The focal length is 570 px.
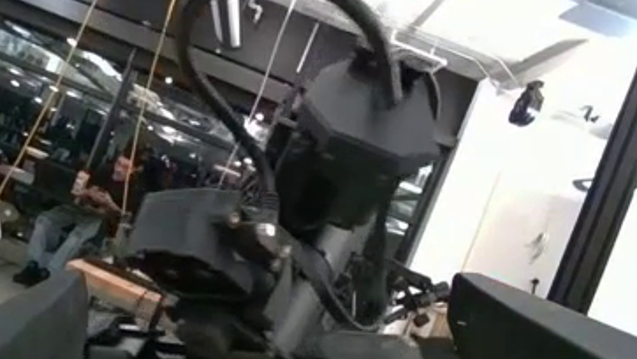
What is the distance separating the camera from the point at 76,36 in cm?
468.3

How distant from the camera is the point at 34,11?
4.634 m

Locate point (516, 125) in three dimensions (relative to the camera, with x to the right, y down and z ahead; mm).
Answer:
(1639, -447, 5162)

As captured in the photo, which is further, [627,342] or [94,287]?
[94,287]

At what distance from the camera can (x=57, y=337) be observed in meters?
0.083

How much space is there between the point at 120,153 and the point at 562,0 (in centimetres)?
333.5

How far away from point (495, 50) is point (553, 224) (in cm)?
149.7

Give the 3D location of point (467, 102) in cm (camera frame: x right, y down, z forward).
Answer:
(129.6, -67.9, 540.6)

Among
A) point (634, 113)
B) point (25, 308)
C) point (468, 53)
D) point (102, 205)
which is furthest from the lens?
point (468, 53)

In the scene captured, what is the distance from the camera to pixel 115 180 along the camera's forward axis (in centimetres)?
446.2

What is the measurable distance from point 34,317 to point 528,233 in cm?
528.5

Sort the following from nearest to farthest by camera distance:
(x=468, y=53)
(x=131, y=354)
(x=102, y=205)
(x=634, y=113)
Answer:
1. (x=131, y=354)
2. (x=634, y=113)
3. (x=102, y=205)
4. (x=468, y=53)

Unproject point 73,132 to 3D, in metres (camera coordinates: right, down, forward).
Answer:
(-2.091, -0.403, 4.614)

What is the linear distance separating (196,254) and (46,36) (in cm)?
514.6

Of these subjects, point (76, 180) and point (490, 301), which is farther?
point (76, 180)

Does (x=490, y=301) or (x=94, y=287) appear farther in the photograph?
(x=94, y=287)

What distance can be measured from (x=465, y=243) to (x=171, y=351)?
16.460ft

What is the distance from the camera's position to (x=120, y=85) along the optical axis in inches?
185.67

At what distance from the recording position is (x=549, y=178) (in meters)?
5.044

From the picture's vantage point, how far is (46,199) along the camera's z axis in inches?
168.25

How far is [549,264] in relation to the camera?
4.970 m

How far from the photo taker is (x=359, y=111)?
0.265 meters

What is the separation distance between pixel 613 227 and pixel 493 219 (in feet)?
14.881
